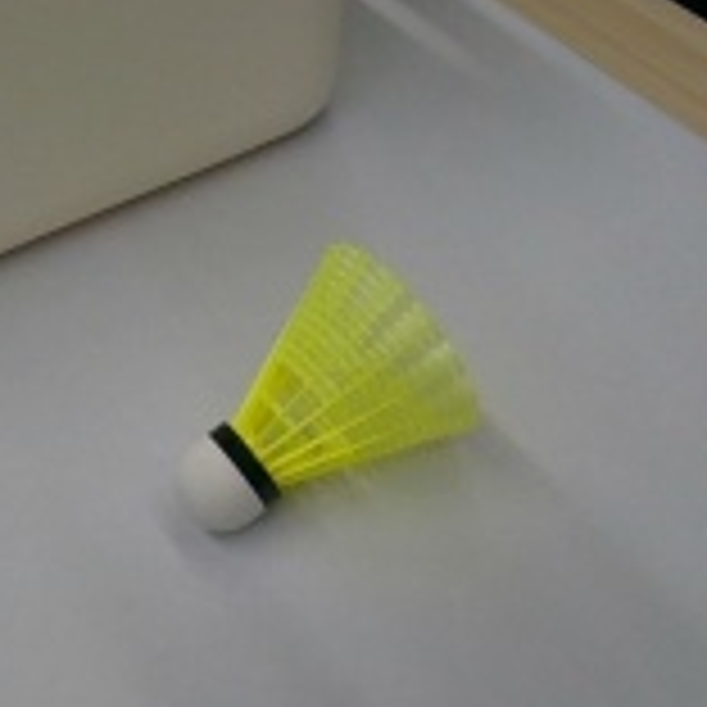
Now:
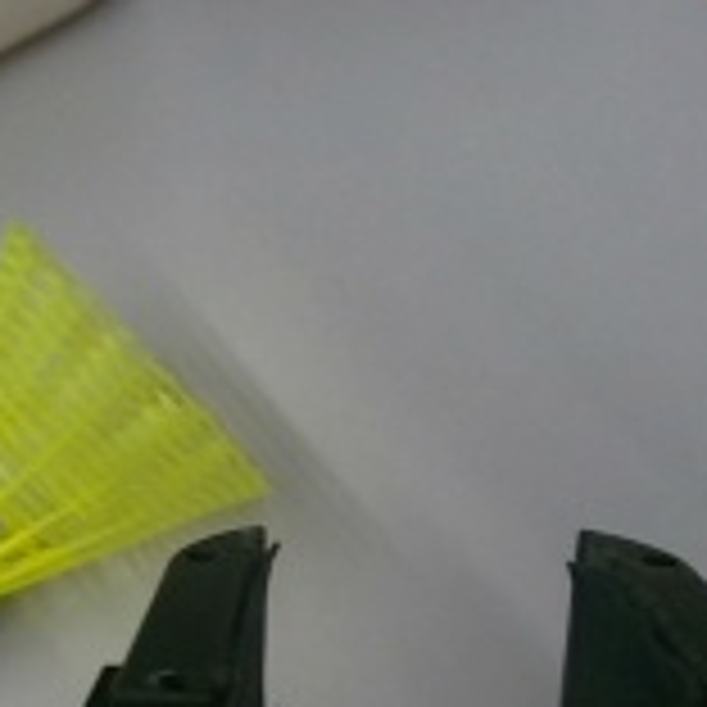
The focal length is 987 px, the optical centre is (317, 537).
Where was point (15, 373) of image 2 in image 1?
[351, 325]
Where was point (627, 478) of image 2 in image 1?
[696, 442]
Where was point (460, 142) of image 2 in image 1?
[569, 235]
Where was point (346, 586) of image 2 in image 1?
[516, 497]
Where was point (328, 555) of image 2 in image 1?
[502, 478]
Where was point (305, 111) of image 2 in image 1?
[461, 208]
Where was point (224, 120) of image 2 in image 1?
[405, 210]
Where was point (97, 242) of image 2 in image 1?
hidden
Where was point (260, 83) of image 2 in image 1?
[428, 189]
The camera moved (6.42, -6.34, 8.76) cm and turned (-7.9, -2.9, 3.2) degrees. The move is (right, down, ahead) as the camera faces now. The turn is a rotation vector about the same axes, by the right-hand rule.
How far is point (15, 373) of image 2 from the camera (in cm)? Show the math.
Same point in image 1: (351, 325)
Lens distortion: small
Without the rotation = (351, 325) rotated by (7.9, 2.9, -3.2) degrees = (387, 173)
Shift in x = 387 − 15 = 372 px
Pixels from centre = 387 − 317 = 70 px
Depth = (focal length × move right − pixels from centre × move ahead) / shift = (987 × 6.42 − 70 × 8.76) / 372 = (6336.54 − 613.2) / 372 = 5723.34 / 372 = 15.4 cm
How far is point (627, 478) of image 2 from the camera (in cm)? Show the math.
Same point in image 1: (696, 442)
Lens distortion: small
Without the rotation = (696, 442) rotated by (7.9, 2.9, -3.2) degrees = (755, 275)
Shift in y = 275 − 478 = -203 px
Pixels from centre = 275 − 537 = -262 px
Depth = (focal length × move down − pixels from centre × move ahead) / shift = (987 × (-6.34) − (-262) × 8.76) / (-203) = (-6257.58 − (-2295.12)) / (-203) = -3962.46 / (-203) = 19.5 cm
